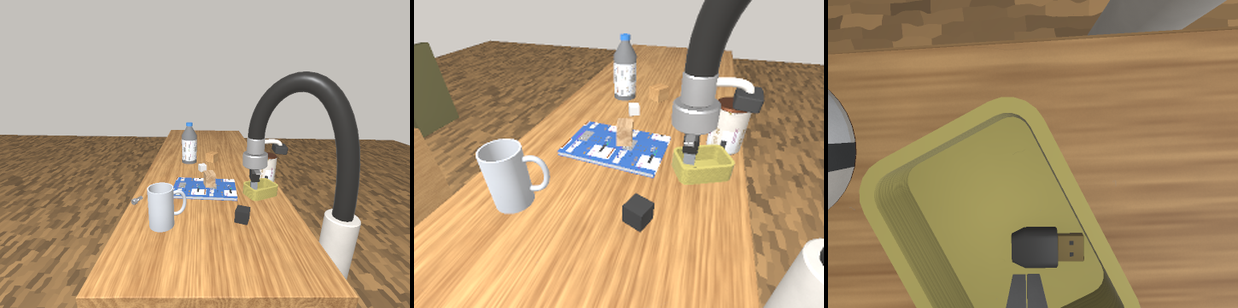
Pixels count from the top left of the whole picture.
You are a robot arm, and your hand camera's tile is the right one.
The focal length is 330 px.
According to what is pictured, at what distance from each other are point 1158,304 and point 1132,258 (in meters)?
0.026

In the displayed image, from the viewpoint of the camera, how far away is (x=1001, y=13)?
41.12 inches

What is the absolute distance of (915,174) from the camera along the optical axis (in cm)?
15.2

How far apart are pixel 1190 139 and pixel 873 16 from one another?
1147mm

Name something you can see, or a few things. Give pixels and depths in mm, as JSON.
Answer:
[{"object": "tray", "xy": [979, 210], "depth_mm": 154}, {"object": "USB stick", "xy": [1045, 247], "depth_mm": 147}]

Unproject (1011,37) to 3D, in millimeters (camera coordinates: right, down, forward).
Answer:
(-72, -377, 1051)

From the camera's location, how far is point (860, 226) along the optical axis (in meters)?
0.156

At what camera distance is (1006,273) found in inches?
6.16

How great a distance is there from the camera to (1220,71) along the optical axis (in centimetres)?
15.5

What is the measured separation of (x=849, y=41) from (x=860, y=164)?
3.580 ft

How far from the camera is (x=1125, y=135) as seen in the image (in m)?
0.156

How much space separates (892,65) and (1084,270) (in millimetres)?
133

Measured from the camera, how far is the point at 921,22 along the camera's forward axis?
3.410 feet

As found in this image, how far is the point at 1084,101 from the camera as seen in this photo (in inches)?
6.09

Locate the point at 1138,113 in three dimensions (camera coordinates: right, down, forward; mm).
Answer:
(49, -19, 156)
